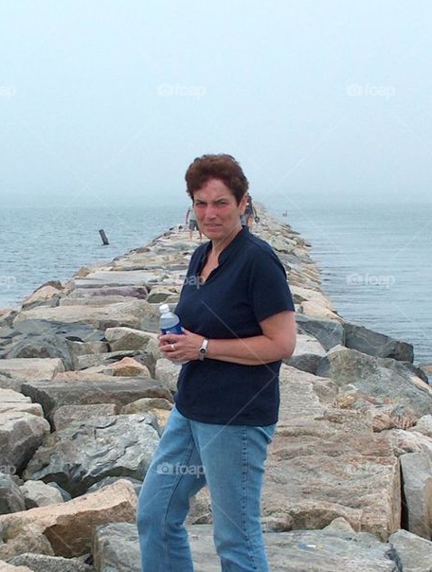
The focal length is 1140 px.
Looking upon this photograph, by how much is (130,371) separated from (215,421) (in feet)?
20.9

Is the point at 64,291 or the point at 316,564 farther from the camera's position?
the point at 64,291

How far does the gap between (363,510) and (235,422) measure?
2686 mm

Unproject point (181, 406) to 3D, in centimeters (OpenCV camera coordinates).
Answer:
(-11, 38, 355)

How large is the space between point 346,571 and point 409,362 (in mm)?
9418

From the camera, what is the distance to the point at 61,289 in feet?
67.0

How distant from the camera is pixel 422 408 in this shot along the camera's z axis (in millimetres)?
10625

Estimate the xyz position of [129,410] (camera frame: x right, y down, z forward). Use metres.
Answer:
(-0.62, 0.89, 8.08)

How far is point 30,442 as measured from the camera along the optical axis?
7234mm

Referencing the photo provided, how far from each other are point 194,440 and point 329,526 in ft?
7.57

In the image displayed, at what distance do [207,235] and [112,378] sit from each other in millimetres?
5276

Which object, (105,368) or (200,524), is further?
(105,368)

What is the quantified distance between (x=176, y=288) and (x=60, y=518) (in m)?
12.1

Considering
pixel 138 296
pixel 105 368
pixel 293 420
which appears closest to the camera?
pixel 293 420

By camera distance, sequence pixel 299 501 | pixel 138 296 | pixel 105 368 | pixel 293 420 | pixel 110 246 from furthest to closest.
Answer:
pixel 110 246, pixel 138 296, pixel 105 368, pixel 293 420, pixel 299 501

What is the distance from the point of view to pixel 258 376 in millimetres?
3430

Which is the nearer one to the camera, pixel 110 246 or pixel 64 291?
pixel 64 291

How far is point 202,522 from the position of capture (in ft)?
18.2

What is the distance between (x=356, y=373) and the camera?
1080cm

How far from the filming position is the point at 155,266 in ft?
76.1

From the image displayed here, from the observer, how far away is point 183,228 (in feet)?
139

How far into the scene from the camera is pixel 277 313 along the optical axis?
11.1 ft

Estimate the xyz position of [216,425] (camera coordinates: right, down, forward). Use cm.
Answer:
(0, 42, 342)
